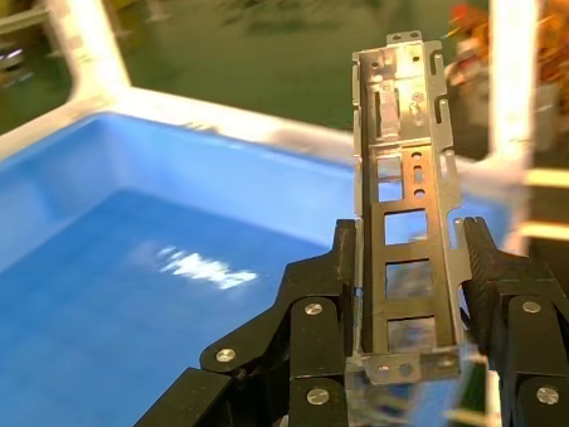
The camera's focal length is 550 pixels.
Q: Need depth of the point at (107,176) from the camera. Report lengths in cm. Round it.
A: It's 52 cm away.
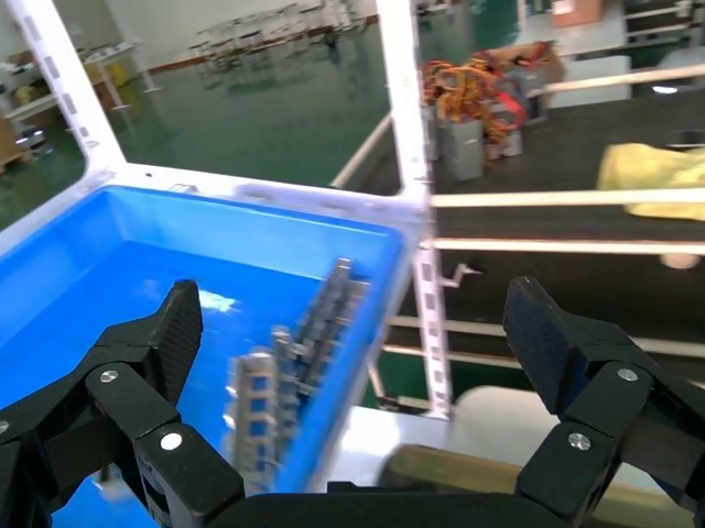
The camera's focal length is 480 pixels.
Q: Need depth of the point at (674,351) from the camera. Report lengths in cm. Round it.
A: It's 116 cm away.
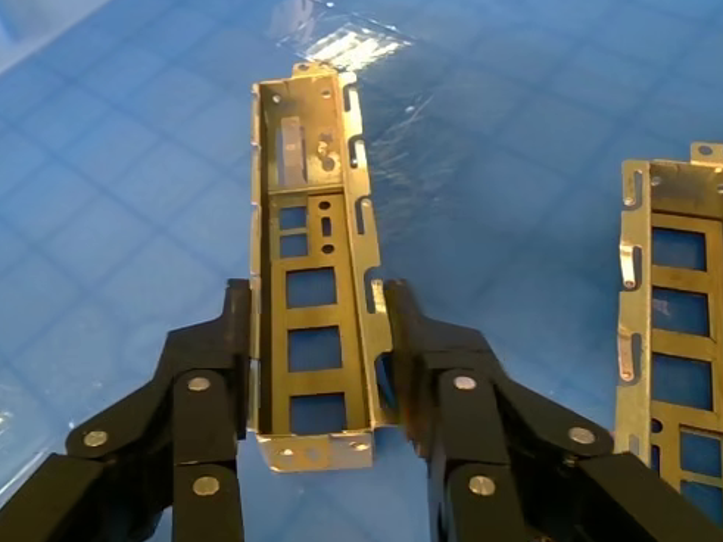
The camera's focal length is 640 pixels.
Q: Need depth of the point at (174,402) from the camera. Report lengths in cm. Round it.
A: It's 11 cm away.
